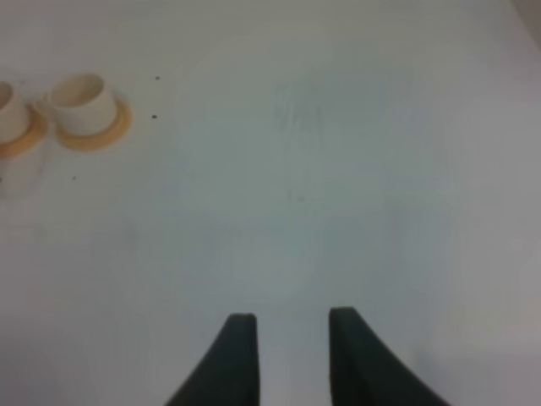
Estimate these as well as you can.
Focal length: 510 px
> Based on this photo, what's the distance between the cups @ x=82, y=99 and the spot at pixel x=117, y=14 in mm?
177 mm.
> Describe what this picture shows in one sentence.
Two pale cups on tan round bases sit at the upper left of a mostly empty whitish surface with a few small dark specks, and the two dark fingers of a gripper show at the bottom.
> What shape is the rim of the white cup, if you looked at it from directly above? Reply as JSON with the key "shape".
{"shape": "round"}
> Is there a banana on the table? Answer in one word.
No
